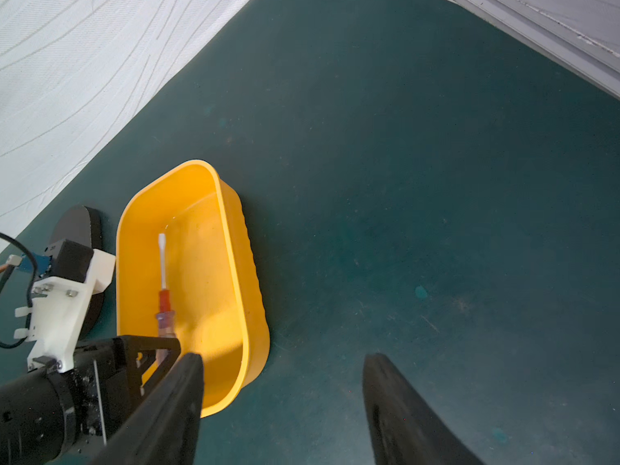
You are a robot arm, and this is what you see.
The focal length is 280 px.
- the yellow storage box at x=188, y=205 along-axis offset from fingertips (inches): 11.8
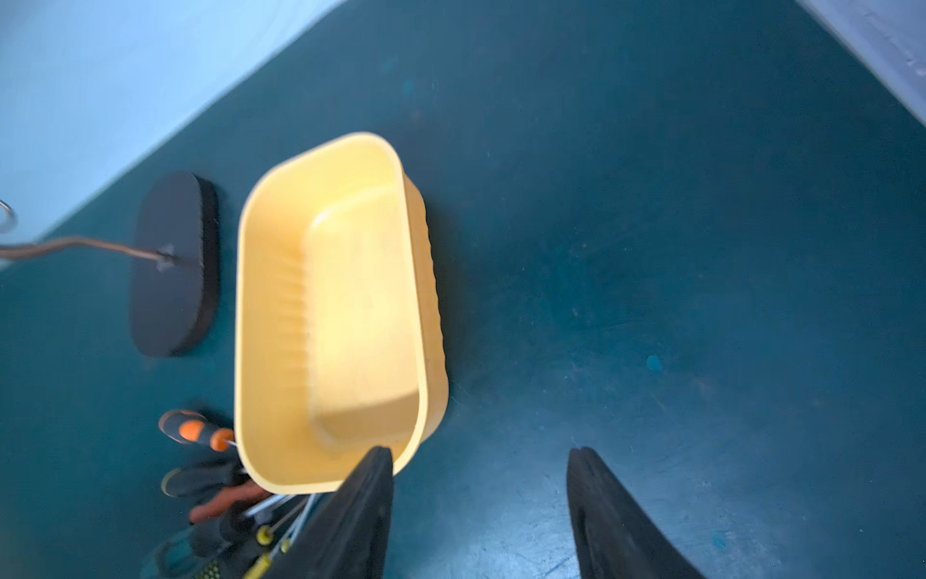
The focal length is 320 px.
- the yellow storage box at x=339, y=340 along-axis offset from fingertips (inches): 7.6
